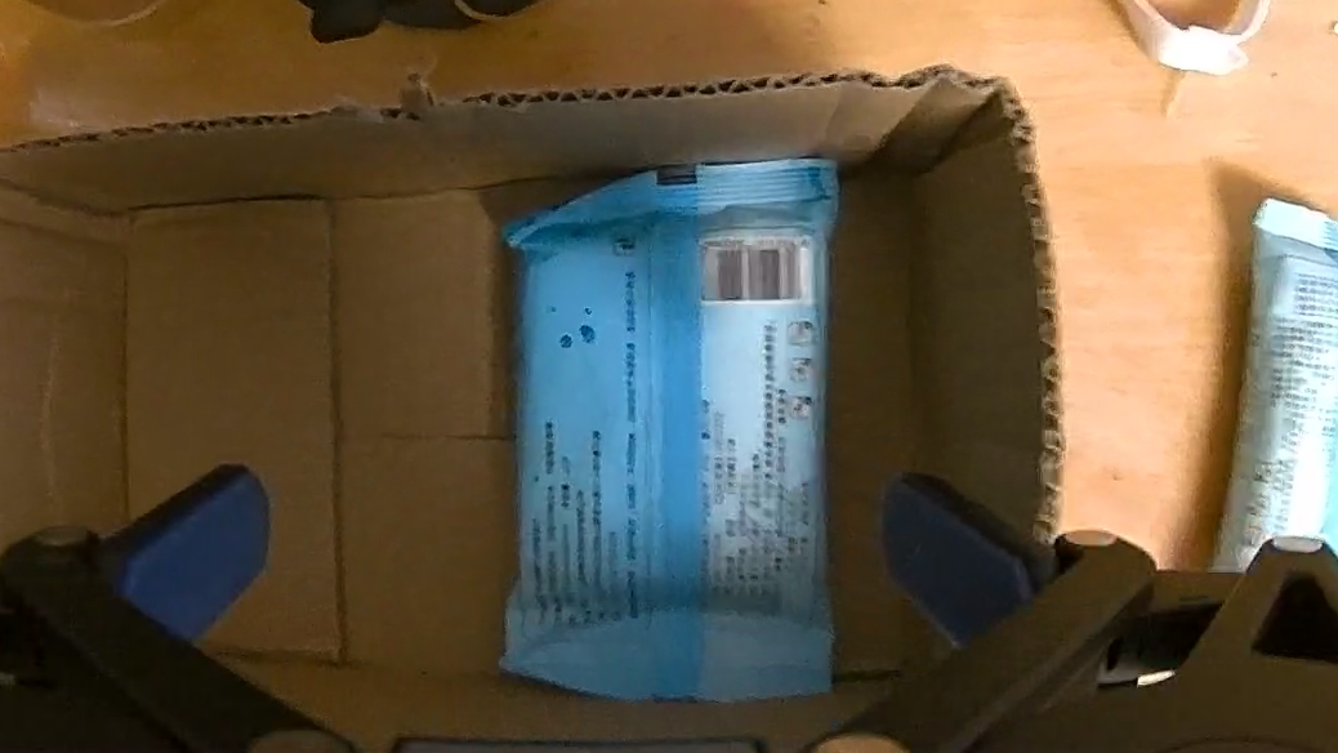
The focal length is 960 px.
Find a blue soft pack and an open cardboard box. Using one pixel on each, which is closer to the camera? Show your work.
Blue soft pack: pixel (668, 431), depth: about 21.2 cm
Open cardboard box: pixel (222, 357), depth: about 24.3 cm
Compare the depths: 21.2 < 24.3
Closer to the camera: blue soft pack
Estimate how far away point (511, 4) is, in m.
0.221
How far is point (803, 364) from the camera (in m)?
0.210
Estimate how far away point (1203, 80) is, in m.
0.228
